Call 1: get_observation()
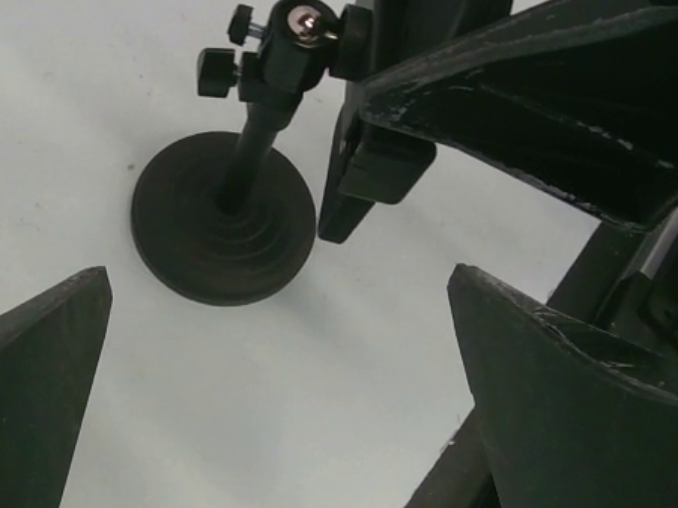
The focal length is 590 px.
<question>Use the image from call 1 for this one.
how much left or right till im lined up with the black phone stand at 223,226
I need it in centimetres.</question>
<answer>left: 3.4</answer>
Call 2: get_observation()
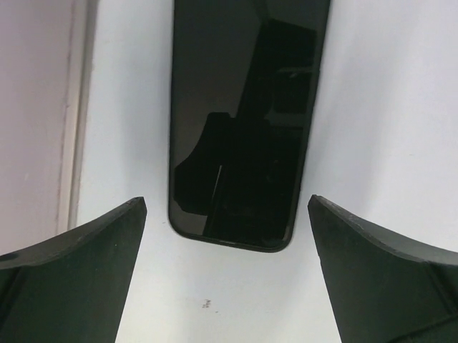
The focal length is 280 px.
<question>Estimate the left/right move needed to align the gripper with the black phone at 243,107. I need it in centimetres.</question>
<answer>right: 0.9</answer>
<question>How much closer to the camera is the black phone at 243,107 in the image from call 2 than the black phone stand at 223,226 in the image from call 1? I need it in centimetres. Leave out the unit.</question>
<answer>19.5</answer>
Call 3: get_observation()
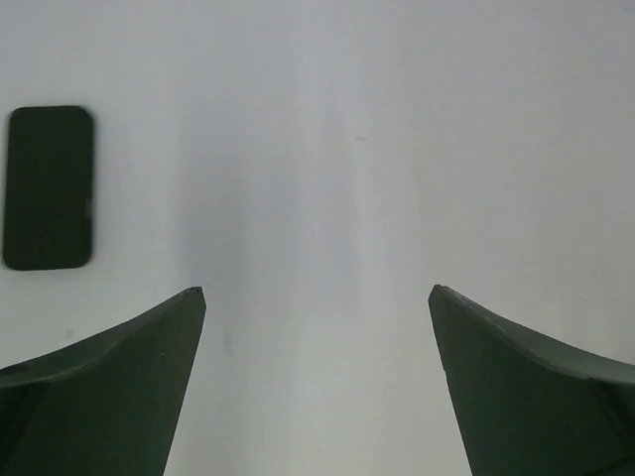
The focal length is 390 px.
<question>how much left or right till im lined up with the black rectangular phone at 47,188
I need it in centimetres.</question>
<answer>left: 24.3</answer>
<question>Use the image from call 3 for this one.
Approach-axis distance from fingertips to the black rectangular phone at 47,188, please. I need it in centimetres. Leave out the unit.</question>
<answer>17.5</answer>
